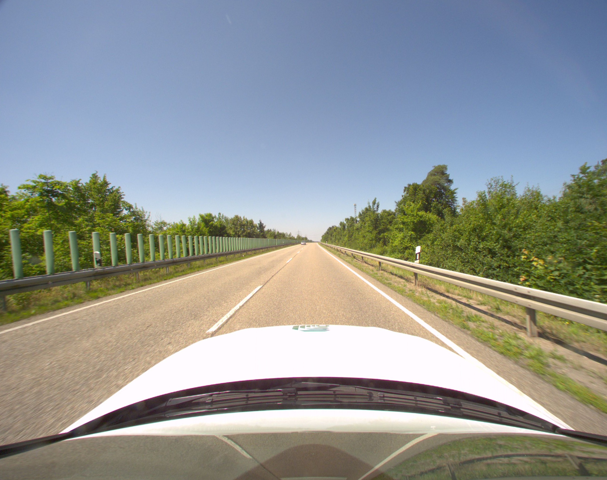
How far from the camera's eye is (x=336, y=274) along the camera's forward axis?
10268mm

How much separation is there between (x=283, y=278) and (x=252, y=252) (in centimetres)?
1890

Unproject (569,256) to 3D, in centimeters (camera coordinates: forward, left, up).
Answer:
(645, -744, -51)

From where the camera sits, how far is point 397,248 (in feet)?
62.2

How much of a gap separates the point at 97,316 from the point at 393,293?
23.2ft

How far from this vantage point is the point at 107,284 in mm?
7955

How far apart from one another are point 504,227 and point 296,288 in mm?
7644

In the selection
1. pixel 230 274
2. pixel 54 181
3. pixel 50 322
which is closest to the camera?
pixel 50 322

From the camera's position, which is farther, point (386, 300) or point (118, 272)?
point (118, 272)

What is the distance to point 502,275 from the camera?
7.81 m

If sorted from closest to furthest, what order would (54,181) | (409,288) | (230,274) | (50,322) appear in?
(50,322), (409,288), (230,274), (54,181)

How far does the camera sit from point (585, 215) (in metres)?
6.64

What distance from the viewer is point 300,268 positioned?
12672 millimetres

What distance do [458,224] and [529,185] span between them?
3977 mm

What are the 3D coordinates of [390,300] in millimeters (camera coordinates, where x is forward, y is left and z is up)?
(5678, -2073, -1521)

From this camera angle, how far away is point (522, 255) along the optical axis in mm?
7335

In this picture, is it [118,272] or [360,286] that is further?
[118,272]

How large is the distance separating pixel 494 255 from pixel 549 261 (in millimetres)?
1838

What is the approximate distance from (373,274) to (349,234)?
3176cm

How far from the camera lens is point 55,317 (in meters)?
4.67

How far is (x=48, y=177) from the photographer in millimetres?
11526

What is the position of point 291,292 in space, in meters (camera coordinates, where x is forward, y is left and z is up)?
(6.59, 0.47, -1.55)

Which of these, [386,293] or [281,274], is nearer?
[386,293]
